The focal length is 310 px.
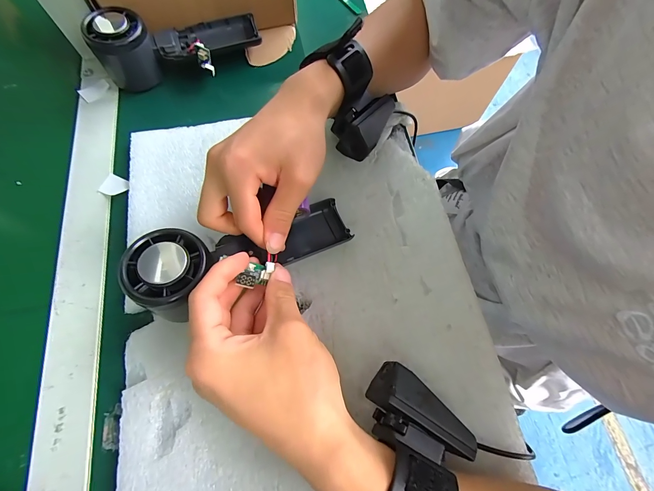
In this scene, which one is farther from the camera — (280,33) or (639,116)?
(280,33)

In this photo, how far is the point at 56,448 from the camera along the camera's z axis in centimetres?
21.7

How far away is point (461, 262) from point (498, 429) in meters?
0.126

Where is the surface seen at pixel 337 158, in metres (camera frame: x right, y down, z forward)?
(0.010, -0.085, 0.298)

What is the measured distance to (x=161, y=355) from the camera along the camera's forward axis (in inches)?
9.13

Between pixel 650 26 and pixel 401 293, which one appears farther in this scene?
pixel 401 293

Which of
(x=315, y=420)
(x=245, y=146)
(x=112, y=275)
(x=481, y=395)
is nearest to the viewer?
(x=315, y=420)

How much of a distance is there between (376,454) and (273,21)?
430 millimetres

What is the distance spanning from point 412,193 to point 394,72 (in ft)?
0.395

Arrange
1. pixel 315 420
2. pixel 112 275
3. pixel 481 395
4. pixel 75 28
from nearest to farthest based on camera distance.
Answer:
1. pixel 315 420
2. pixel 481 395
3. pixel 112 275
4. pixel 75 28

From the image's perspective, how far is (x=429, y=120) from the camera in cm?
117.1

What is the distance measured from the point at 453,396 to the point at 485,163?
9.08 inches

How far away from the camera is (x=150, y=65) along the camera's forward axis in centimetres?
31.6

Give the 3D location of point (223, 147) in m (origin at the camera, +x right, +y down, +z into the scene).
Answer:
(-0.069, -0.065, 0.202)

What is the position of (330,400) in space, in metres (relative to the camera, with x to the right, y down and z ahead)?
(0.002, 0.078, 0.155)

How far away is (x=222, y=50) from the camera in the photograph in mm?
326

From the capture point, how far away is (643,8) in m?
0.157

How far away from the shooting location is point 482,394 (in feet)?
0.753

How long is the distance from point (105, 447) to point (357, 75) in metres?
0.336

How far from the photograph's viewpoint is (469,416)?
0.222 meters

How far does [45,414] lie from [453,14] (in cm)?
45.9

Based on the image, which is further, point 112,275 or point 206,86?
point 206,86

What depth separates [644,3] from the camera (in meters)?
0.157
